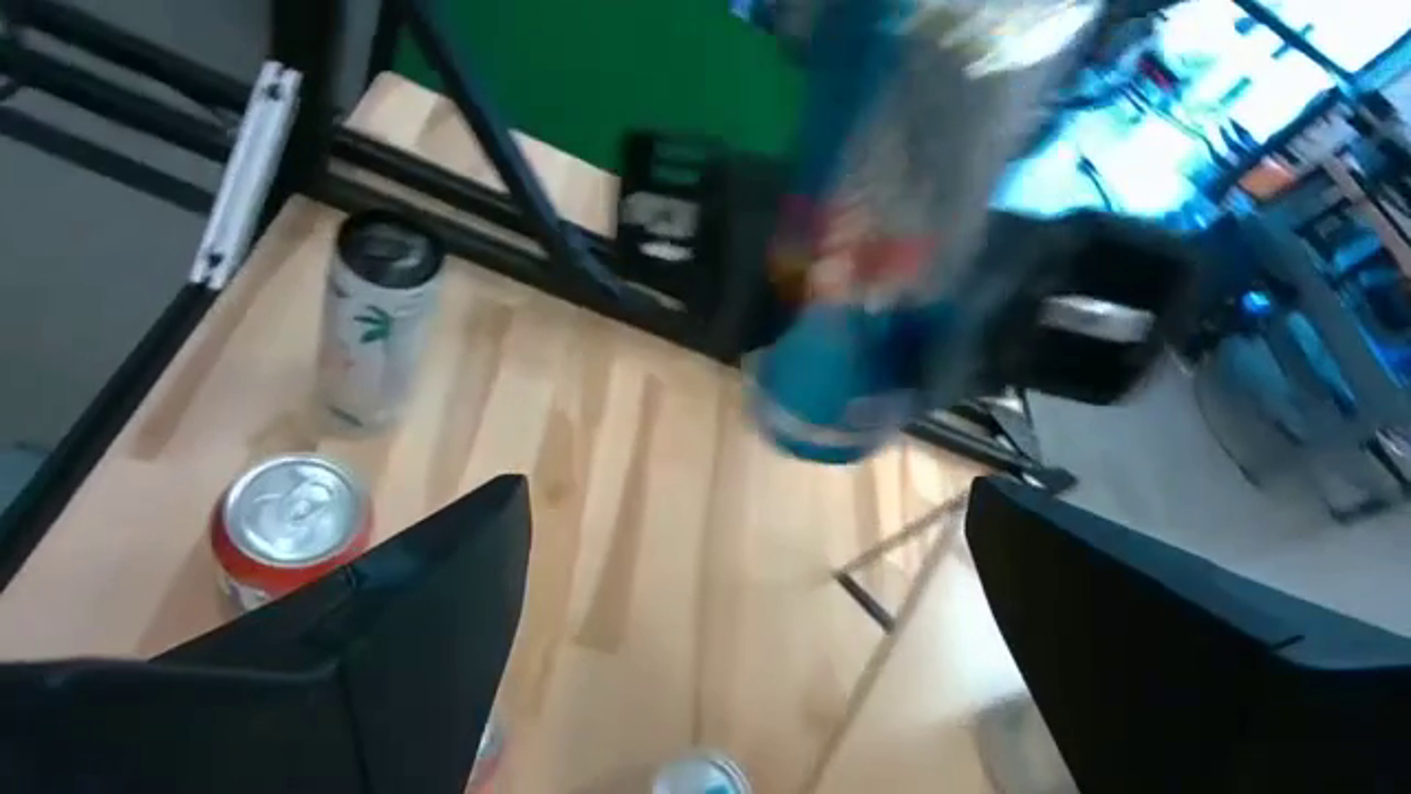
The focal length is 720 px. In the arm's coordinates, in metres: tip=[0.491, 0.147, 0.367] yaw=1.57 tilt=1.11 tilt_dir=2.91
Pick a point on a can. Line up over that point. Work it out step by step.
Can: pixel (292, 517)
Spot straight below the gripper: below the image
Offset right in the image ≈ -0.100 m
Offset up in the image ≈ 0.098 m
Image right, in the arm's axes = (cos(yaw), sin(yaw)) = (cos(1.57), sin(1.57)) = (0.001, 1.000)
Image up, in the arm's axes = (-sin(yaw), cos(yaw)) = (-1.000, 0.001)
Move = offset right * image right + offset up * image up = -0.100 * (0.001, 1.000) + 0.098 * (-1.000, 0.001) = (-0.098, -0.100) m
Goal = tip + move = (0.491, 0.147) + (-0.098, -0.100) = (0.393, 0.047) m
Distance to move = sqrt((-0.098)^2 + (-0.100)^2) = 0.140 m
Lined up to begin with (within 0.02 m)? 0.140 >= 0.02, so no
